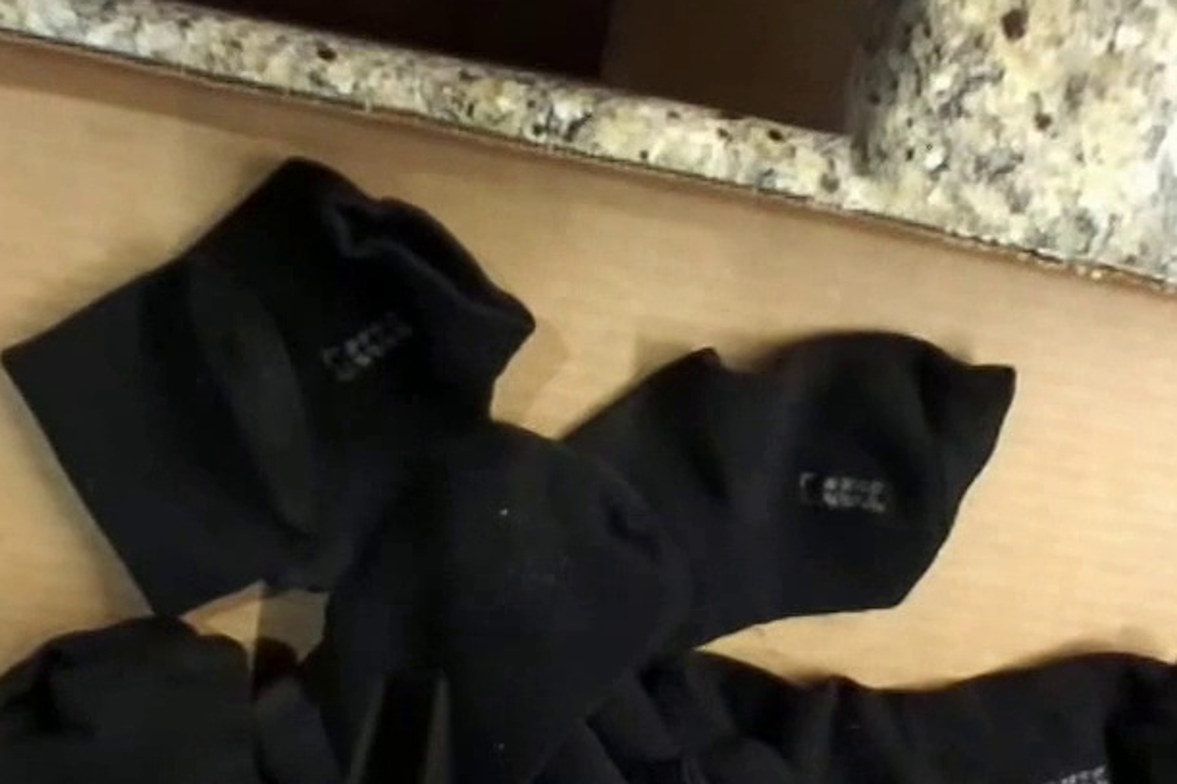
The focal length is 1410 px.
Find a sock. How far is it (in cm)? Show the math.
Position in the image: (245, 393)
Endpoints: (93, 518), (473, 260)
Apparent size = √((473 - 93)² + (518 - 260)²) = 459 px
True size ≈ 11.9 cm
Depth = focal length × true size / apparent size = 1410 × 11.9 / 459 = 36.6 cm
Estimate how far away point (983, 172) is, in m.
0.368
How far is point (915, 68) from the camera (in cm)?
35.5
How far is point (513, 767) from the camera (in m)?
0.383
